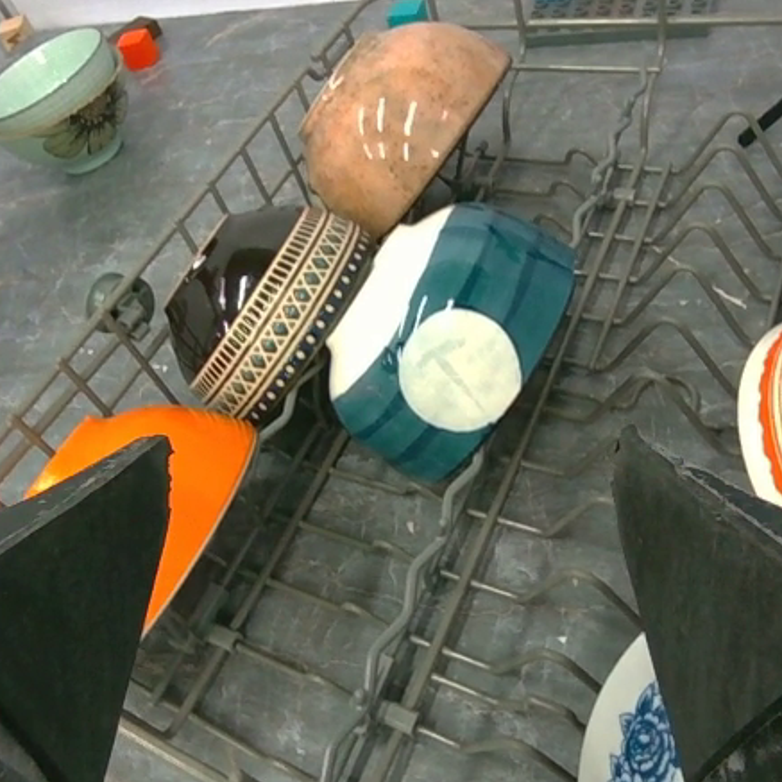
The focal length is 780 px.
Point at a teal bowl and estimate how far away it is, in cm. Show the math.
Position in the image: (52, 106)
Endpoints: (6, 148), (120, 72)
Size in the image = √((120 − 6)² + (148 − 72)²) = 137 px
True size ≈ 9.9 cm
Depth = focal length × true size / size in the image = 780 × 9.9 / 137 = 56.4 cm
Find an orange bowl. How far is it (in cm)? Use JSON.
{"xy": [210, 437], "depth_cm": 28.7}
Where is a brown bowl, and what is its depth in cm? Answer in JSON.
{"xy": [416, 79], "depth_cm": 34.9}
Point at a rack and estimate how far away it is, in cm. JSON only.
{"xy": [394, 630], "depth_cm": 28.1}
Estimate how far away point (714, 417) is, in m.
0.33
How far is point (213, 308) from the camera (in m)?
0.32
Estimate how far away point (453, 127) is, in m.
0.35
